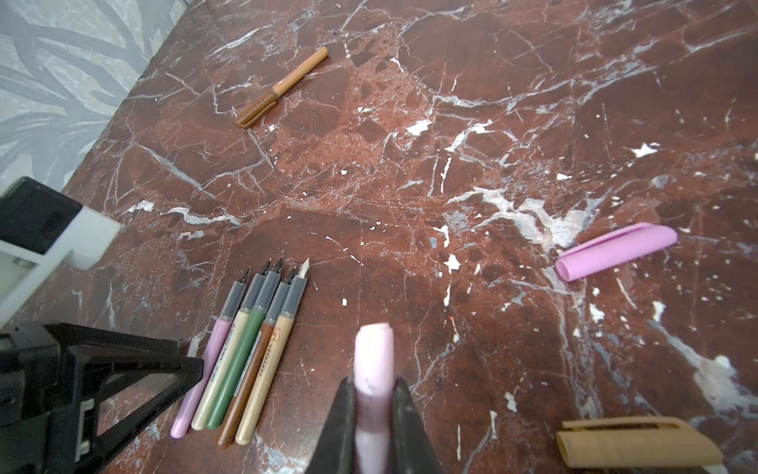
(1) Width of the pink pen cap located at x=635, y=241 please.
Solution: 0.019 m
